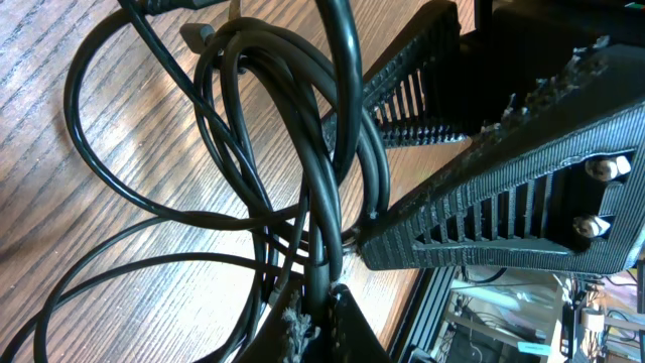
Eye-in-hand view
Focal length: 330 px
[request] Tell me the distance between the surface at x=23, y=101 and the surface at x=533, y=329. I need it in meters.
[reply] It's about 1.675 meters.
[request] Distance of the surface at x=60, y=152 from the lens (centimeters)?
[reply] It's 16.6 centimeters away.
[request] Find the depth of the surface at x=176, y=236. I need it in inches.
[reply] Around 8.3 inches.
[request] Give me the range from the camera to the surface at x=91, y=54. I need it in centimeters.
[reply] Its depth is about 16.3 centimeters.
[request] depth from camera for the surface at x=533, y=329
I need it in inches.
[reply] 52.4 inches.
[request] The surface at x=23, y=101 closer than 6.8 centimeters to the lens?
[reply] No
